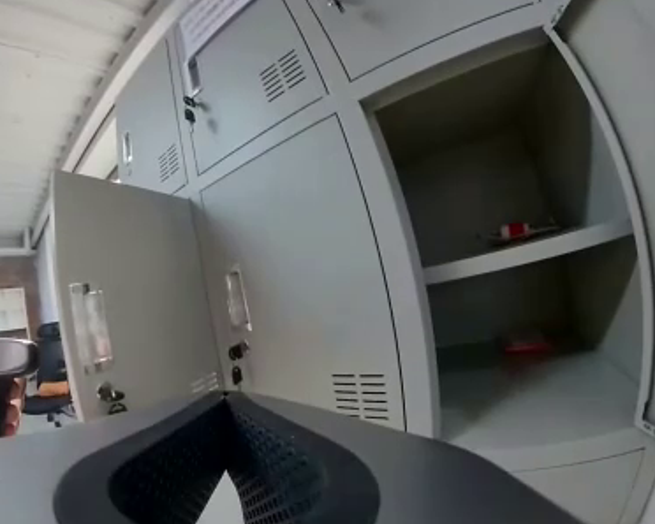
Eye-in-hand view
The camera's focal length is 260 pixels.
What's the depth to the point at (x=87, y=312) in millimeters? Approximately 216 millimetres.
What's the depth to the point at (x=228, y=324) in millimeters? Approximately 410 millimetres.
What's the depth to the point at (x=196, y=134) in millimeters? Approximately 422 millimetres.
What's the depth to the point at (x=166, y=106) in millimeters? Approximately 458 millimetres.
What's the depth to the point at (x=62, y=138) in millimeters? Approximately 1457 millimetres.
